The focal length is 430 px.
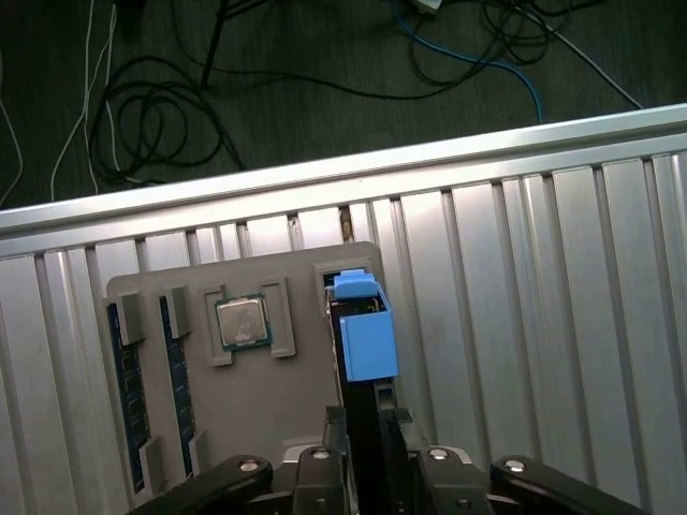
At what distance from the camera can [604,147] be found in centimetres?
32.5

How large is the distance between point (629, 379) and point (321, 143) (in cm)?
97.1

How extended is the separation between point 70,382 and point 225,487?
296mm

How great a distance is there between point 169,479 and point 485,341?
26.0 cm

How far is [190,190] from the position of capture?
32.4 cm

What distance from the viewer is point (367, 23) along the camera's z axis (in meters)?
1.157

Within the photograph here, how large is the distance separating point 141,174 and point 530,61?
1.121 metres

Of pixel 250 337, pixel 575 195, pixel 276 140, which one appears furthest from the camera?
pixel 276 140

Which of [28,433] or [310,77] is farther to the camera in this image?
[310,77]

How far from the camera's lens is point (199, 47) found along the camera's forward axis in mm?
1158

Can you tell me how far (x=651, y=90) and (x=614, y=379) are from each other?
1.202 metres

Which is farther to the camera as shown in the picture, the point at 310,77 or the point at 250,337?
the point at 310,77

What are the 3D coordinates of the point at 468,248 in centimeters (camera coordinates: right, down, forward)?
(9.7, -1.2, 32.8)

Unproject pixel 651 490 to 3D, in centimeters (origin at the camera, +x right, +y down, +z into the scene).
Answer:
(24.2, 17.9, 33.1)

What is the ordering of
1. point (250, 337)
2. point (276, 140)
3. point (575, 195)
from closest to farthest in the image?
point (250, 337)
point (575, 195)
point (276, 140)

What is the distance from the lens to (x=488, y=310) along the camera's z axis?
32.9 centimetres

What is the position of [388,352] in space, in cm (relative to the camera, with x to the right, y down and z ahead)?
(1.8, 3.5, 16.8)

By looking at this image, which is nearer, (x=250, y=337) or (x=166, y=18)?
(x=250, y=337)

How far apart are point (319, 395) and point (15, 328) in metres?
0.241

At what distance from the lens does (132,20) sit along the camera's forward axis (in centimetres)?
116.2

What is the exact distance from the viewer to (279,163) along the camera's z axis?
1.160m

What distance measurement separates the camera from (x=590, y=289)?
32.9 centimetres

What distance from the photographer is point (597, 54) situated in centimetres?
116.6
